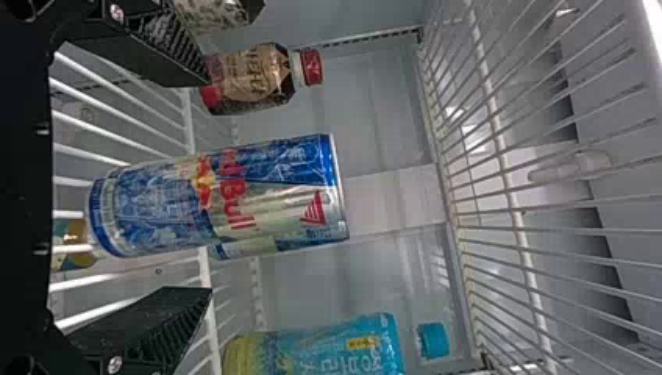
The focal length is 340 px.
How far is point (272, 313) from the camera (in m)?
0.481
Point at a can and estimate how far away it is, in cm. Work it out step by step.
Position in the image: (244, 199)
Endpoints: (91, 227), (341, 185)
Span in pixels = √((341 − 91)² + (227 − 185)²) = 254 px
Actual span ≈ 12.9 cm
Distance = focal length × actual span ÷ span in pixels = 340 × 12.9 ÷ 254 = 17.3 cm
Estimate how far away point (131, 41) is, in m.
0.117
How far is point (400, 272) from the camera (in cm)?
48.4
